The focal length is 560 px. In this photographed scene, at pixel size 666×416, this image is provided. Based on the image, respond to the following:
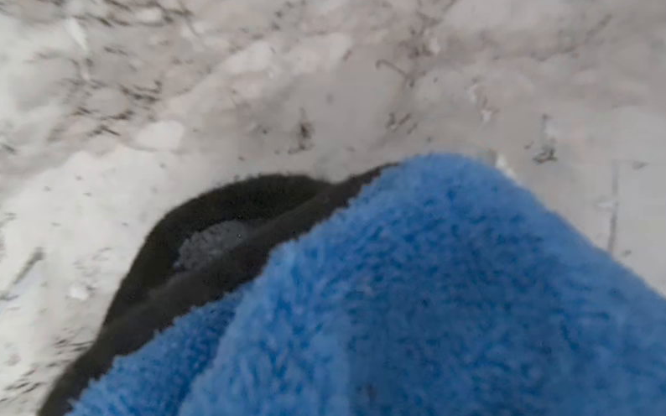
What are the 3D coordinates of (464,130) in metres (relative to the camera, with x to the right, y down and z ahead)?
(0.030, -0.016, 0.135)

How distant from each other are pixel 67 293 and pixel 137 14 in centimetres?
7.2

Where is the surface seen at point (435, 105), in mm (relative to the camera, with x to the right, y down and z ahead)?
(24, -22, 136)

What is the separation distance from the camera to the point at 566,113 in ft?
0.434

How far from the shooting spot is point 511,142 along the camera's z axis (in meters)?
0.134

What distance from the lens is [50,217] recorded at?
0.151 meters

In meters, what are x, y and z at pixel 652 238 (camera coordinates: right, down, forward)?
(0.070, 0.007, 0.129)

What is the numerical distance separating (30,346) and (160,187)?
0.058 meters

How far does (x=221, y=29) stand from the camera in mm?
144

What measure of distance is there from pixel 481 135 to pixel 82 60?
0.341 ft

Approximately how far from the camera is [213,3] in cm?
14.5

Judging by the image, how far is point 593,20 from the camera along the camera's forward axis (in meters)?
0.132

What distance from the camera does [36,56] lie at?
0.498ft

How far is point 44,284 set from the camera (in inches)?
5.93

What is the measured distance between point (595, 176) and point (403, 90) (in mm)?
47

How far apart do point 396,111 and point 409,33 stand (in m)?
0.017

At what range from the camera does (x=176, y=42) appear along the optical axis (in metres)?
0.146

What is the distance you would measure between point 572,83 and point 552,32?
12 millimetres
